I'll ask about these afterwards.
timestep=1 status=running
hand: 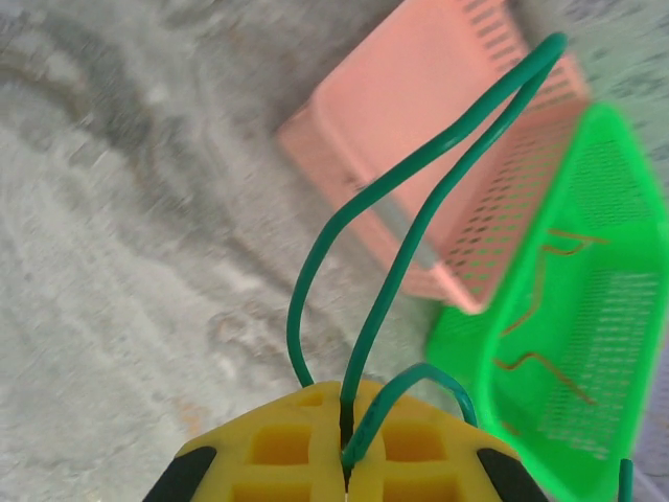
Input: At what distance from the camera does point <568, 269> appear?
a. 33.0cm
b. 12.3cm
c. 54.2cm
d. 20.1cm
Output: c
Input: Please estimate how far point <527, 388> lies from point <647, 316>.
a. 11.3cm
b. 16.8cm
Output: b
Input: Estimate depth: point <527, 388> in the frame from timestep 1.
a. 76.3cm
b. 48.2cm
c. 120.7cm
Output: b
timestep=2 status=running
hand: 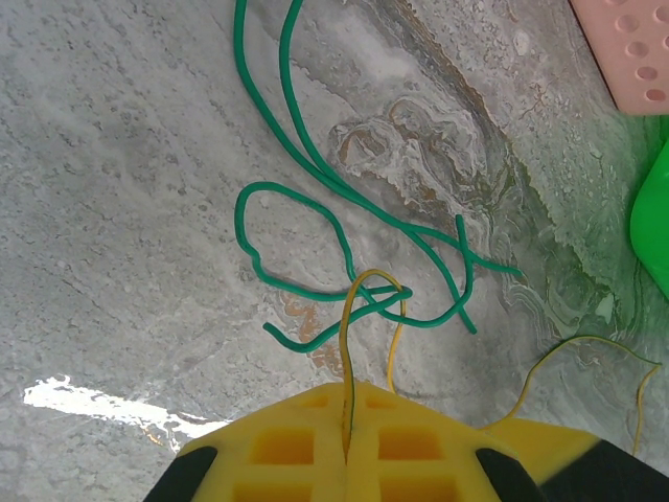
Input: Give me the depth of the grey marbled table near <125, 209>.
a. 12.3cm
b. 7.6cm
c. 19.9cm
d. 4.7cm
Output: a
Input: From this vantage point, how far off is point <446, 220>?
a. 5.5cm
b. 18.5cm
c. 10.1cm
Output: b
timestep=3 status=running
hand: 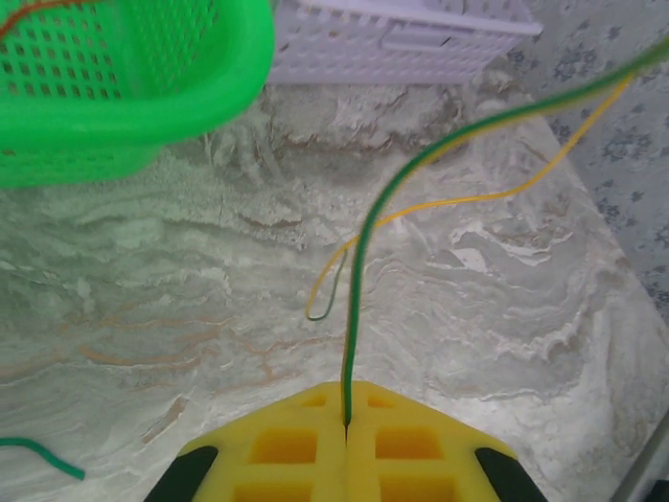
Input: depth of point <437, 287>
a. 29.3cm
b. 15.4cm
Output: a
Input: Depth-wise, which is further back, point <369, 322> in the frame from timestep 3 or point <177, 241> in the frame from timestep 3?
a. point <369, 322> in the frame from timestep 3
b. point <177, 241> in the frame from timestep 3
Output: a
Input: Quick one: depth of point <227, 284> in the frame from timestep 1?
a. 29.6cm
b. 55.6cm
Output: a
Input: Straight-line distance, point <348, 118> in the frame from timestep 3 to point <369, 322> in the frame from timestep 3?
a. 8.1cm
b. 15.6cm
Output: b
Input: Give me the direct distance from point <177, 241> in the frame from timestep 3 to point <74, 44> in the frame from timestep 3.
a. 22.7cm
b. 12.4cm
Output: b
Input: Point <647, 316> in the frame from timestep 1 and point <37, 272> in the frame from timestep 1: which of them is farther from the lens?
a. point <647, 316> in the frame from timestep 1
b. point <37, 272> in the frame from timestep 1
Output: a
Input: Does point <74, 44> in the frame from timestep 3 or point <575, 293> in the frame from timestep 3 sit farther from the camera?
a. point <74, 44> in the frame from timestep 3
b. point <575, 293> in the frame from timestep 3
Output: b
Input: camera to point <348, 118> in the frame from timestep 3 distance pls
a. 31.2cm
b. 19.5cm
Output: a
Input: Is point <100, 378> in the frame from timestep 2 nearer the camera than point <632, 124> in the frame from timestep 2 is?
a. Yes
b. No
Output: a
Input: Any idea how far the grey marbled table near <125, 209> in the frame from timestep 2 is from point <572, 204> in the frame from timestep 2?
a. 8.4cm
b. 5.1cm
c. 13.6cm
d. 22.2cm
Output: d
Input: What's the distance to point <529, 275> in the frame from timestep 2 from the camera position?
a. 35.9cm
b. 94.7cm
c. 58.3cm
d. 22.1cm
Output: d
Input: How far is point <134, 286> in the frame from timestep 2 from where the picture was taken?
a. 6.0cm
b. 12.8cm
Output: b
